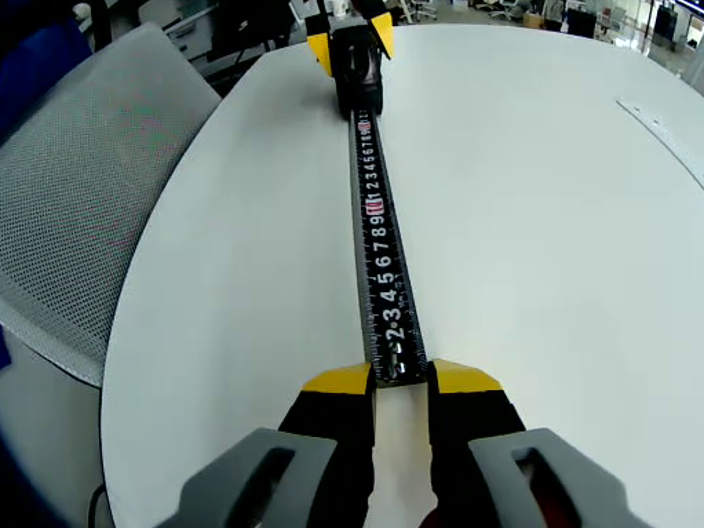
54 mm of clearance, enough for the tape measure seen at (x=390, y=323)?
Yes.
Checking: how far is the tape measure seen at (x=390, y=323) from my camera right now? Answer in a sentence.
The distance from the camera to the tape measure seen at (x=390, y=323) is 124 mm.
